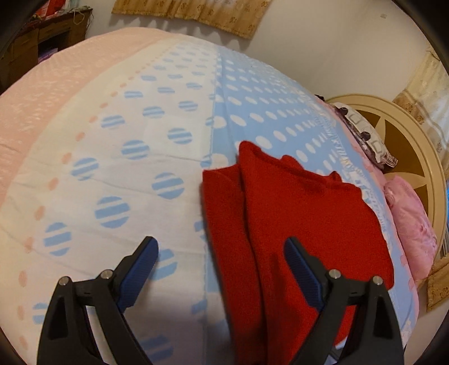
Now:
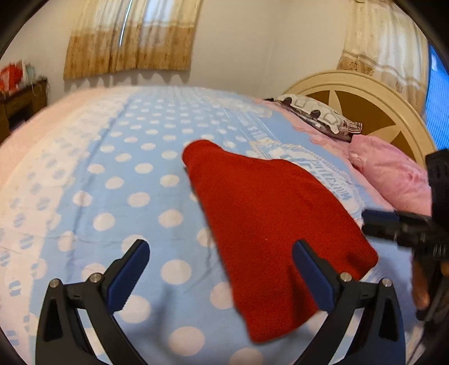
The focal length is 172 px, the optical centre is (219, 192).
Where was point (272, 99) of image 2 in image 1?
[323, 98]
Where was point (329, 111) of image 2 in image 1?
[377, 138]
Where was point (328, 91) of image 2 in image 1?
[379, 117]
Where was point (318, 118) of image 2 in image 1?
[367, 141]
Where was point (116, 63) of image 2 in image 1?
[176, 9]
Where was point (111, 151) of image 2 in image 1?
[243, 124]
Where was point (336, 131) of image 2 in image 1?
[378, 160]
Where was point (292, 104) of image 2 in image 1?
[347, 116]
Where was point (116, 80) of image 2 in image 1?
[170, 26]
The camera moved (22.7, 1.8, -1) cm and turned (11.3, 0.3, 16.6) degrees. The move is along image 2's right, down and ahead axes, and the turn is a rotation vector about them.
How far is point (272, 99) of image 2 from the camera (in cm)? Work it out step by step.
Same point in image 1: (323, 98)
Lens distortion: too large to triangulate
Depth: about 159.7 cm
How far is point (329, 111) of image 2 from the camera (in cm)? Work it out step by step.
Same point in image 1: (377, 138)
Lens distortion: too large to triangulate
Depth: about 79.8 cm
